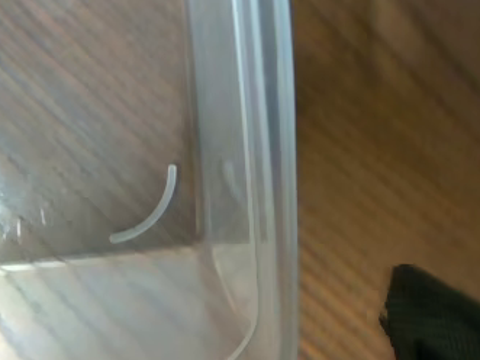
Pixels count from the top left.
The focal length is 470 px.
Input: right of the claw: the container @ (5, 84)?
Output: no
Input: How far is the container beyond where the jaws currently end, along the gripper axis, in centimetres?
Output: 10.7
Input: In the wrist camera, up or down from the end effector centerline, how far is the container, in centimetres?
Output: up by 1.0
